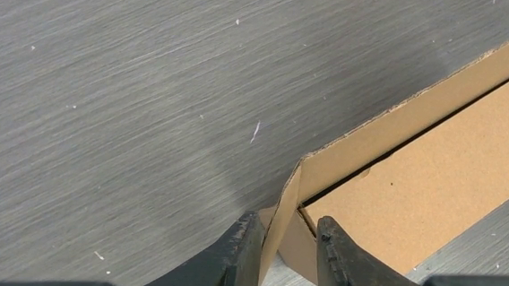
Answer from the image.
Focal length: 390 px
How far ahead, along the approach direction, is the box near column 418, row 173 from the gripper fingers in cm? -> Roughly 5.4 cm
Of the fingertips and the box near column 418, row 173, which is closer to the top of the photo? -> The box near column 418, row 173
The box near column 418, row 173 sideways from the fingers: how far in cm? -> 7.1 cm to the right
